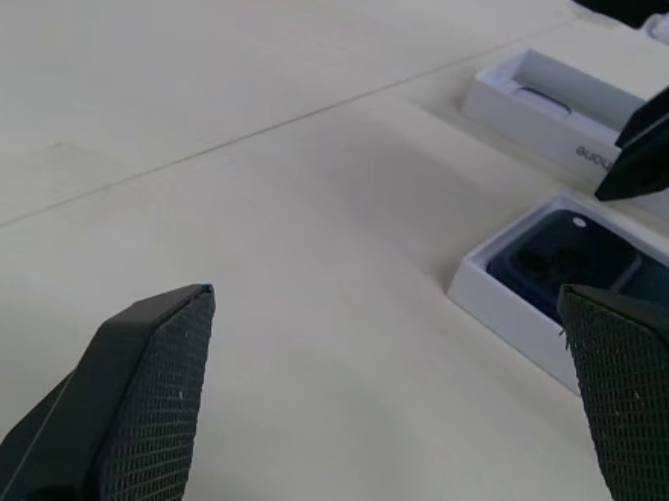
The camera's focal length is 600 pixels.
Please estimate how far the surface at [215, 161] lies from the surface at [151, 340]. Give it in inches. Tell me briefly.
Looks like 8.1 in.

Who is nearer to the camera, the surface at [396, 61] or the surface at [554, 125]? Tell me briefly.
Closer: the surface at [554, 125]

Estimate the distance between the camera and the surface at [151, 340]. Give it in inches. Answer in a sentence.
The surface at [151, 340] sits about 2.9 in away.

Tell me the distance from the viewpoint to the surface at [493, 283]. Give it in inches. Tell me briefly.
Roughly 8.8 in from the viewpoint.

